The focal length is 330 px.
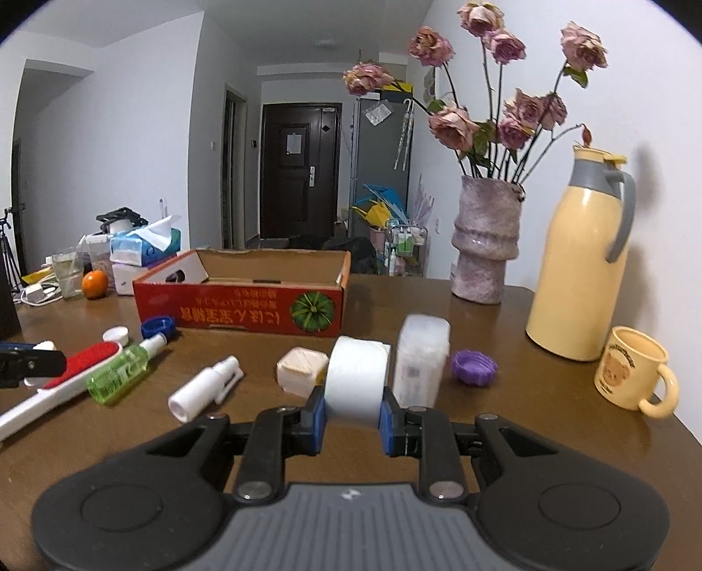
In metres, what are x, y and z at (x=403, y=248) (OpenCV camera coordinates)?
(0.324, -0.430, 2.020)

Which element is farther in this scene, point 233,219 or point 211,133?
point 233,219

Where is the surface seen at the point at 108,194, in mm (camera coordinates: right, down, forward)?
(-2404, -1205, 2390)

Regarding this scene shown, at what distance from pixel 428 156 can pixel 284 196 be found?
2.965 meters

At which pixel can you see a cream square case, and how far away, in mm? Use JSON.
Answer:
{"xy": [302, 371], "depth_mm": 316}

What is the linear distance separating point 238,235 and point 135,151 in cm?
184.7

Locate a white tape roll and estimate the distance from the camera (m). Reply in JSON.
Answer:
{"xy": [356, 381], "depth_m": 0.130}

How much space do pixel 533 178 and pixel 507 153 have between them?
44.8 centimetres

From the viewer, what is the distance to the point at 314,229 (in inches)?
190.70

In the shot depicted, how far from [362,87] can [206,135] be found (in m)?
3.054

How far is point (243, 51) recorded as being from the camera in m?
2.941

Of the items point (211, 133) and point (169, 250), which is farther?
point (211, 133)

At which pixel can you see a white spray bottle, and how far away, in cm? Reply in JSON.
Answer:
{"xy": [204, 389], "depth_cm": 28.9}

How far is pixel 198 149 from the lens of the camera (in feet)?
8.379

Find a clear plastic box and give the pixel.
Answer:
(421,367)

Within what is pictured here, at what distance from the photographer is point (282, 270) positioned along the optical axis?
2.114 ft

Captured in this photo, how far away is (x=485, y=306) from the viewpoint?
1.983ft

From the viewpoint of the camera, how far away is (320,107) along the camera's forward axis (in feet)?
13.379

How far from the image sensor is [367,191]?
9.526 feet

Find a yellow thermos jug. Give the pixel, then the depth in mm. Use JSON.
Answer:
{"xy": [579, 264], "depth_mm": 373}

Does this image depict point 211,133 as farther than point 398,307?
Yes

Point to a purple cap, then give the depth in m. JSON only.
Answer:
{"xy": [474, 367], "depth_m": 0.360}

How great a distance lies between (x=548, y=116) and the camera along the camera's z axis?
40.1 centimetres
